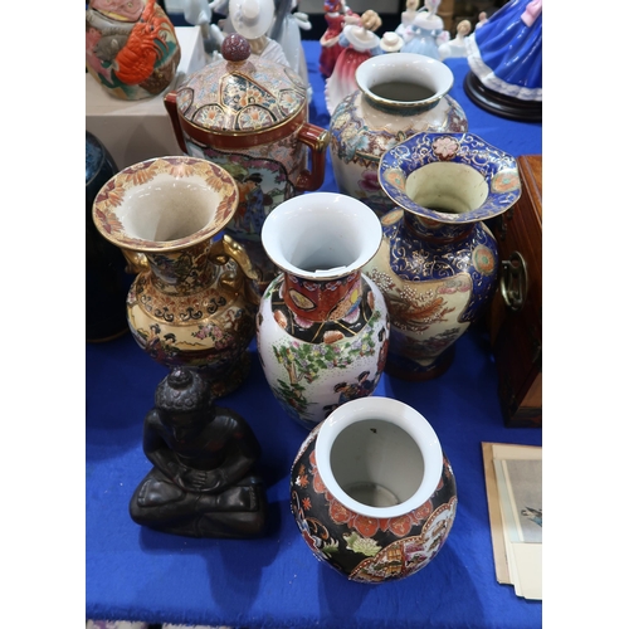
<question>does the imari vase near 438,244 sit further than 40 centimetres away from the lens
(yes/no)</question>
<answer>Yes</answer>
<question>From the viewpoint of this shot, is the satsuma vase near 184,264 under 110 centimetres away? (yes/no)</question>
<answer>Yes</answer>
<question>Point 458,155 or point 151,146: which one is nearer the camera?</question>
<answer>Point 458,155</answer>
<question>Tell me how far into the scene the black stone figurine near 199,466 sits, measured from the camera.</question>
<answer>89.9 centimetres</answer>
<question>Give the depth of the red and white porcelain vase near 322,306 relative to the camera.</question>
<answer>83.9 centimetres</answer>
